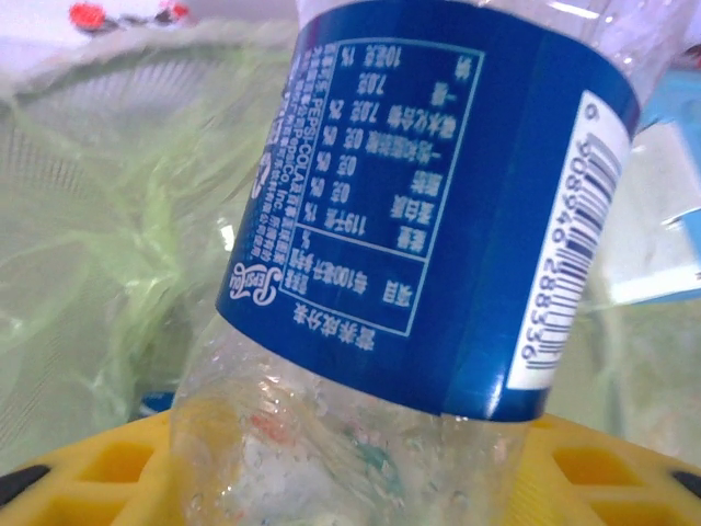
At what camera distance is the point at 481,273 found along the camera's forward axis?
0.059 meters

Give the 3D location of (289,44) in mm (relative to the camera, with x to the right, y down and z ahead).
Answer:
(-25, -91, 179)

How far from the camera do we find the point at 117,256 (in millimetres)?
239

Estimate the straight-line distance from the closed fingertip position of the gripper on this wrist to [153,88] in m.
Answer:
0.152

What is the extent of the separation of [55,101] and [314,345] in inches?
6.08

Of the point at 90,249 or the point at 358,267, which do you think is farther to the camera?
the point at 90,249

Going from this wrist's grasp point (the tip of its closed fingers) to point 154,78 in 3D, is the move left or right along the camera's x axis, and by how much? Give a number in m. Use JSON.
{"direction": "left", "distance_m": 0.080}

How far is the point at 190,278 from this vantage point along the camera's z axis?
30.5cm

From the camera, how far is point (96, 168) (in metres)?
0.184

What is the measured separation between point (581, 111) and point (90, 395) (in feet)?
0.968

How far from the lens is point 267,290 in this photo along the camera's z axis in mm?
65

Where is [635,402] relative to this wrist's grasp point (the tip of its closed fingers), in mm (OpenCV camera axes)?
(340, 138, 414)

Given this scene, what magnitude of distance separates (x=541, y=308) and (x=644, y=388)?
0.583 m

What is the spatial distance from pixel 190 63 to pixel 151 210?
0.088m

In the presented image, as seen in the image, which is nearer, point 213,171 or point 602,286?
point 213,171

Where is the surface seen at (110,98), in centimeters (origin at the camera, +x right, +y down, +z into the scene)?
(-9.4, -6.4, 16.7)

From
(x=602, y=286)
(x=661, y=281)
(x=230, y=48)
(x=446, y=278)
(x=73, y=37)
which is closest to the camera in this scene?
(x=446, y=278)

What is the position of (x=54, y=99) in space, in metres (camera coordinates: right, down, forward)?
(-0.107, -0.059, 0.153)

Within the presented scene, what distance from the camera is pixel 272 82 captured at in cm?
18.8

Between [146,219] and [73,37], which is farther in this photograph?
[73,37]

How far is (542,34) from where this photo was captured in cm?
5.9

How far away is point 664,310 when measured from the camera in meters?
0.572

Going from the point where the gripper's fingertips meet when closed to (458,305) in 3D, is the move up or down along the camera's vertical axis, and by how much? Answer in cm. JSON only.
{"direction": "up", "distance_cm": 2.4}

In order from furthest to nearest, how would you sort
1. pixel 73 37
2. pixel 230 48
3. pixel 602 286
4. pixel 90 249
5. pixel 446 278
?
pixel 602 286
pixel 73 37
pixel 90 249
pixel 230 48
pixel 446 278

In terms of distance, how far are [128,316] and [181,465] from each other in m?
0.260

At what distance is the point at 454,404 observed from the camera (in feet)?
0.198

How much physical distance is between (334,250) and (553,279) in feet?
0.106
